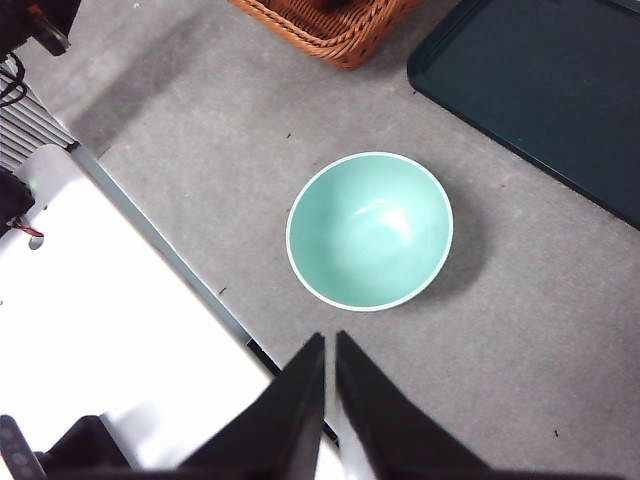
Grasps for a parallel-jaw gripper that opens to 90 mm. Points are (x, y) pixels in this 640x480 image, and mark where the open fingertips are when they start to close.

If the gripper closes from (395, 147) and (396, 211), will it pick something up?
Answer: Yes

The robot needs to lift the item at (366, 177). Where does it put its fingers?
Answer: [[364, 150], [367, 222]]

